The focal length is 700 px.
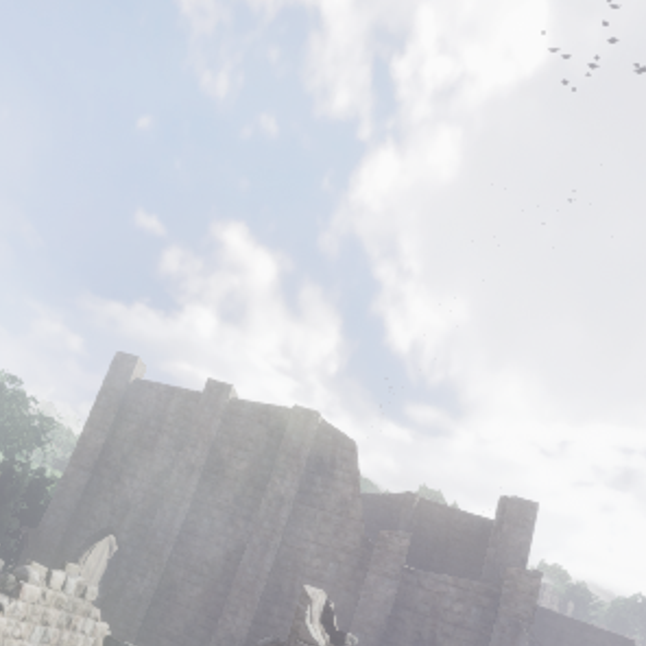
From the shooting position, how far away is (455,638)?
86.9 ft

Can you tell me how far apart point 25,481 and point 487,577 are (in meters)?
21.6

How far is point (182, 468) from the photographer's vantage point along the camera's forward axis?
29984 mm

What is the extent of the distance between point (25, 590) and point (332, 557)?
15897 mm

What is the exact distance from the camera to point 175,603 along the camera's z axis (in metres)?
27.6

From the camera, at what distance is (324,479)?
29744mm

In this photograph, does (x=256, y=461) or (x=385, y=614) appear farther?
(x=256, y=461)

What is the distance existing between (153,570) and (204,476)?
15.0 feet

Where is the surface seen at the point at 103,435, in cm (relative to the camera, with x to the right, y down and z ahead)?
(-1025, 539, 3099)

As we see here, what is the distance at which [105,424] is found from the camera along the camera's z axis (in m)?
31.2

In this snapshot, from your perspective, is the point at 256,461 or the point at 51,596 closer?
the point at 51,596

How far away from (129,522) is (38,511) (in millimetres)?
6401

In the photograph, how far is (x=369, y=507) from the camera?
3832 cm

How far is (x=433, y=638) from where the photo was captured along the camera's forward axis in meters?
26.5

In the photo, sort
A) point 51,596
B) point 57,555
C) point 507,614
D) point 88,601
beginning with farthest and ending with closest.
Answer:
point 57,555, point 507,614, point 88,601, point 51,596

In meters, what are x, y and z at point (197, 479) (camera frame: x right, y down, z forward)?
(-5.60, 7.05, 29.69)

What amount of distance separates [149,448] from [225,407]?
13.2ft

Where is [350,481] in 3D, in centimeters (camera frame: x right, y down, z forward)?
(104, 697, 2963)

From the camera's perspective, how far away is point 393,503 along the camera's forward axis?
38.4 m

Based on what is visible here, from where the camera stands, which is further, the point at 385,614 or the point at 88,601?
the point at 385,614

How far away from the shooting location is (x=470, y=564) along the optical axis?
36.6m

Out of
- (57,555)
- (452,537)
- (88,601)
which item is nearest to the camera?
(88,601)

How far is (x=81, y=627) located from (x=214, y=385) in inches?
636
